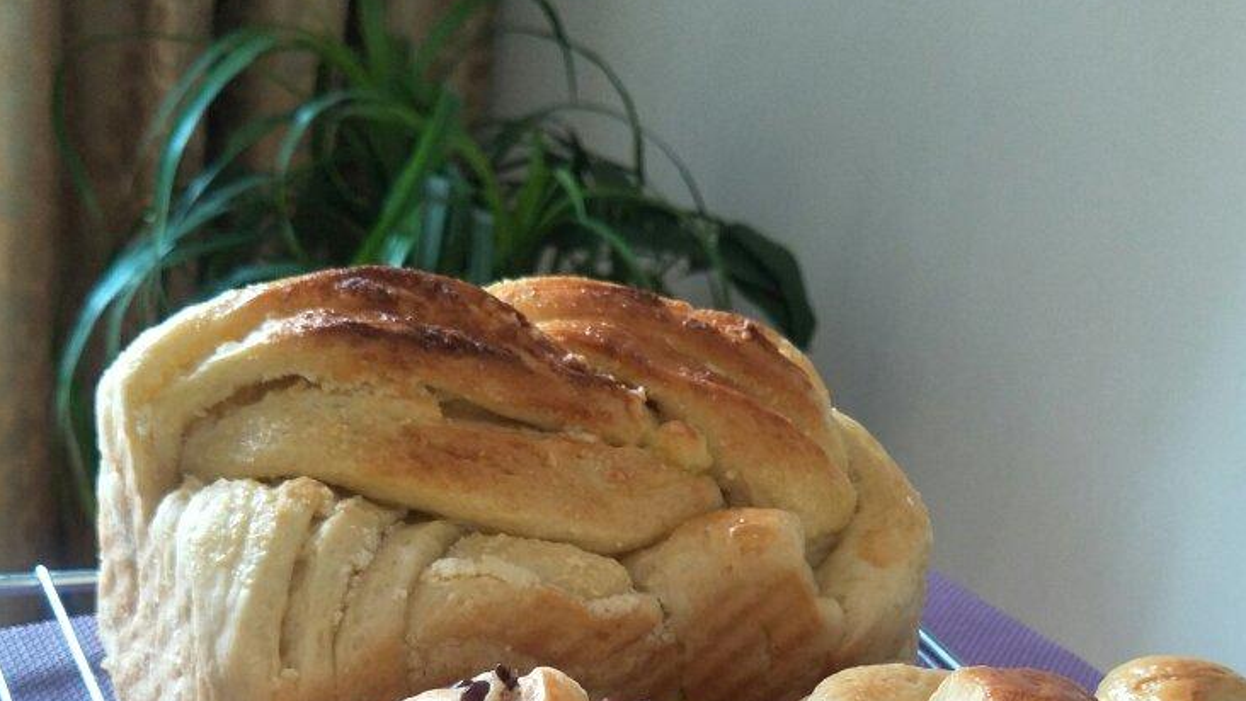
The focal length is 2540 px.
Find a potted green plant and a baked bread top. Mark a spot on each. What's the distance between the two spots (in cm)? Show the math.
Potted green plant: at (404, 186), depth ≈ 86.0 cm
Baked bread top: at (482, 509), depth ≈ 53.2 cm
Gap across the image ≈ 14.7 cm
Depth gap = 86.0 − 53.2 = 32.8 cm
Total distance = √(gap across the image² + depth gap²) = √(14.7² + 32.8²) = 35.9 cm
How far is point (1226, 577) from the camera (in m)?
0.844
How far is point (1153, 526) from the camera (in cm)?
86.6
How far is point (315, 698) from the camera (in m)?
0.521
